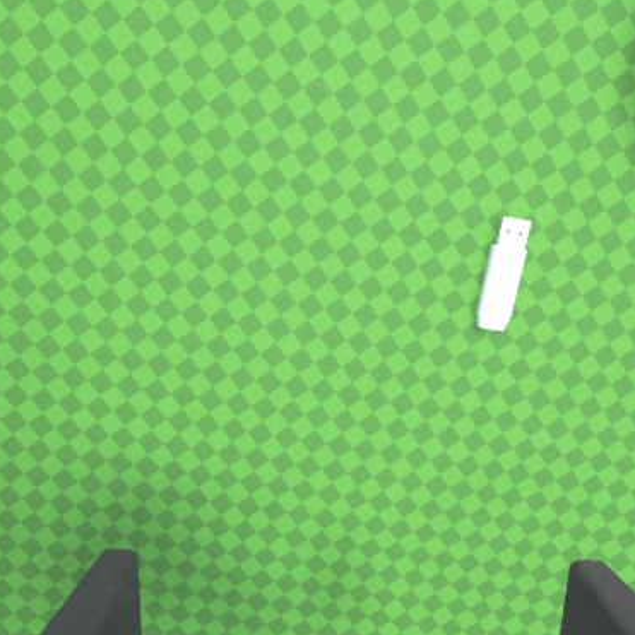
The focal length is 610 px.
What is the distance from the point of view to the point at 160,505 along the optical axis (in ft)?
0.928

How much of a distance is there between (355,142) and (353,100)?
0.017 m

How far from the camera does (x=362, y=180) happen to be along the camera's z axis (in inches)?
10.54

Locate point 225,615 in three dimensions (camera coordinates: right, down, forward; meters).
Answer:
(-0.046, 0.149, 0.293)

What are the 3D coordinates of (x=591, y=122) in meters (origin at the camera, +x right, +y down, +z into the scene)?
(0.114, -0.081, 0.270)

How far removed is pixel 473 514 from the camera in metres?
0.293

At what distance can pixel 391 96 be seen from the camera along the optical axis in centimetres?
26.4

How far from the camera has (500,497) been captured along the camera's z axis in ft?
0.959

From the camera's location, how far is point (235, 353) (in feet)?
0.901

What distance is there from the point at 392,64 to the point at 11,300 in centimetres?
19.0

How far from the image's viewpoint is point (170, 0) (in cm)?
25.4

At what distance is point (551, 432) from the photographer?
289 millimetres

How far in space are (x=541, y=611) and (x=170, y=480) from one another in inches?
7.81

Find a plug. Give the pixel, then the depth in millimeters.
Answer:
(502, 274), 269 millimeters
